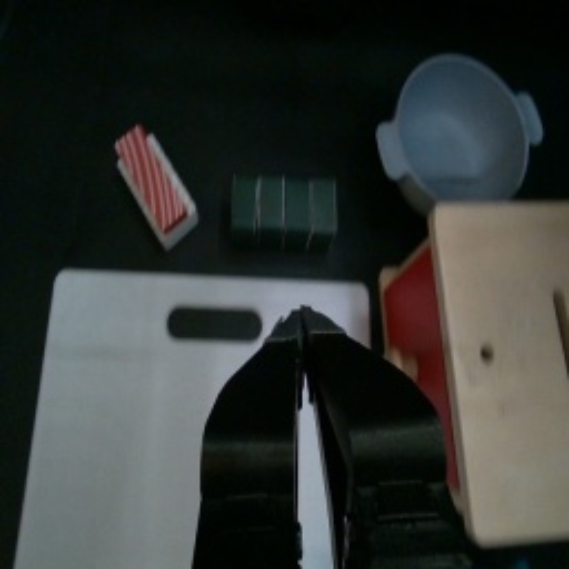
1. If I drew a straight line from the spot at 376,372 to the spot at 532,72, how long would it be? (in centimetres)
approximately 49.6 centimetres
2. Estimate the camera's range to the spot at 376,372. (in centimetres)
approximately 9.0 centimetres
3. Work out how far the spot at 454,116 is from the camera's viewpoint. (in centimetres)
approximately 40.1 centimetres
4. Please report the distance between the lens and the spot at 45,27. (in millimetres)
approximately 422 millimetres
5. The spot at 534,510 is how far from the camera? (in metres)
approximately 0.210 metres
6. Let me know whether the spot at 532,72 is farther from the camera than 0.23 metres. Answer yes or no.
yes
